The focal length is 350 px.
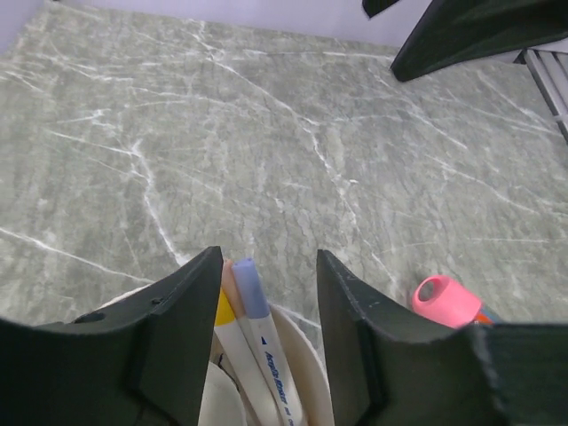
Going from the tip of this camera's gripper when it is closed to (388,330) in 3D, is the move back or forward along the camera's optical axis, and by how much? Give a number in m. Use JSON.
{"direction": "back", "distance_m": 0.083}

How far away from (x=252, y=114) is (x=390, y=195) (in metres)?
0.18

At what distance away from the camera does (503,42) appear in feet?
0.54

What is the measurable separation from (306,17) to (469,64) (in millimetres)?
247

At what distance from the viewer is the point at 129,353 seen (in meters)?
0.06

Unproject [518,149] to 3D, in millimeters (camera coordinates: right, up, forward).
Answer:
(285, 79, 416)

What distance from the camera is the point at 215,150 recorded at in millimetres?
366

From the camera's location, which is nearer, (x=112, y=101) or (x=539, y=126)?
(x=112, y=101)

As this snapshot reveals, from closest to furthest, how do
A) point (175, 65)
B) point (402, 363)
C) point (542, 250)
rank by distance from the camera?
point (402, 363)
point (542, 250)
point (175, 65)

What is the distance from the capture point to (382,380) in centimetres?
5.5

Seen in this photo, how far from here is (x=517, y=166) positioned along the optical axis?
40.0 centimetres

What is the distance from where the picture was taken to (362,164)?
1.237ft

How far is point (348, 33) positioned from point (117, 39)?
319 millimetres

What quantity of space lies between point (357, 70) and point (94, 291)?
15.92 inches

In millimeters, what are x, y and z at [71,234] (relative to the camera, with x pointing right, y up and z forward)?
(-184, -17, 300)

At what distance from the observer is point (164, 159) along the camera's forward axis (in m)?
0.35

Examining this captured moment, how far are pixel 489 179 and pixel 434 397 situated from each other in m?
0.41

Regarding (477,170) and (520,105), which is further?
(520,105)

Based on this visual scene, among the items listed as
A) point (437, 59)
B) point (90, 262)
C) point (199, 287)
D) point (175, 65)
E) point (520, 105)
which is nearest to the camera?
point (199, 287)

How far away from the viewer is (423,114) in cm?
43.1

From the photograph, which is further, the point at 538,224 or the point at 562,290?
the point at 538,224

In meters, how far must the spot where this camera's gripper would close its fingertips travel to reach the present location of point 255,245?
0.17

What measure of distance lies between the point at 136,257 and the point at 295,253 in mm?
137

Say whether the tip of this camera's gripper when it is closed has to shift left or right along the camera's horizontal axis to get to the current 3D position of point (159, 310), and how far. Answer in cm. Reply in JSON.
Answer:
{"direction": "left", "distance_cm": 2.3}

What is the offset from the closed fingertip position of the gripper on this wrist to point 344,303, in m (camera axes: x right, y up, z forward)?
(0.022, -0.004, -0.062)

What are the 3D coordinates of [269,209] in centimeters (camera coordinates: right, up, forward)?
(-1.3, 0.6, 33.5)

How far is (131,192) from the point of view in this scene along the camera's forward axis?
1.081 feet
